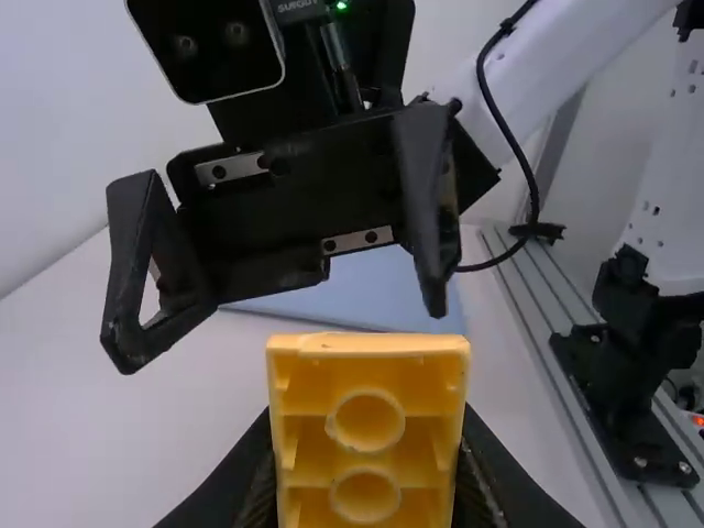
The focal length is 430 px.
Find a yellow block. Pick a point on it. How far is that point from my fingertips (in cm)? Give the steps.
Where the fingertips would meet: pixel (363, 424), depth ≈ 9.5 cm
Yellow block: pixel (367, 406), depth ≈ 6.9 cm
Ahead = object depth − fingertip depth = 6.9 − 9.5 = -2.6 cm
Right of the fingertips ≈ 0.1 cm
Down from the fingertips ≈ -1.2 cm
Total distance = √(ahead² + right² + down²) = √((-2.6)² + 0.1² + (-1.2)²) = 2.9 cm
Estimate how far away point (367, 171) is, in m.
0.17
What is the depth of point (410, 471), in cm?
7.2
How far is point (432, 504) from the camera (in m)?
0.08
